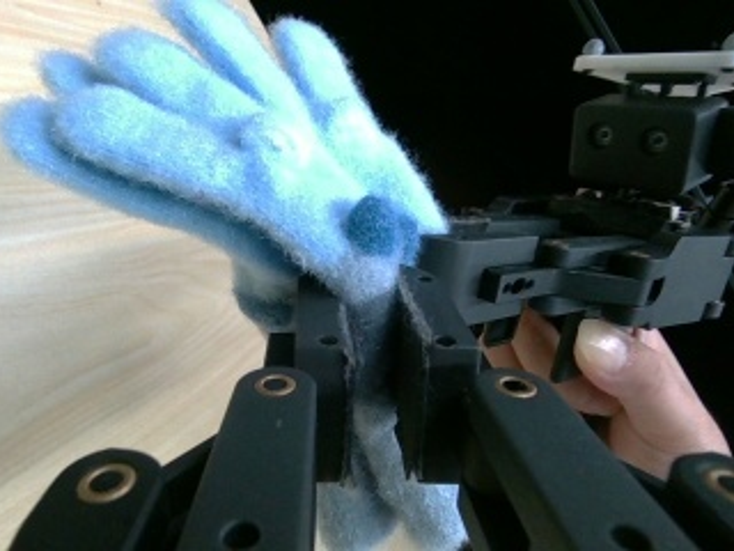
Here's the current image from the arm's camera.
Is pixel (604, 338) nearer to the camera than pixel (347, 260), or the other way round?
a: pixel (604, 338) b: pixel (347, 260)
b: pixel (347, 260)

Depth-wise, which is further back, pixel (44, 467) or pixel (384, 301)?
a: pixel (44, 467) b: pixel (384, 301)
a: pixel (44, 467)

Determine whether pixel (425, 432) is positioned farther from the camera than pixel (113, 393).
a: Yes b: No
b: No

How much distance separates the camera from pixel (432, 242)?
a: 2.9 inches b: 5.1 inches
b: 5.1 inches

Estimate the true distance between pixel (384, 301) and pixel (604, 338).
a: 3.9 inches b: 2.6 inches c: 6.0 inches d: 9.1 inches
a: 3.9 inches

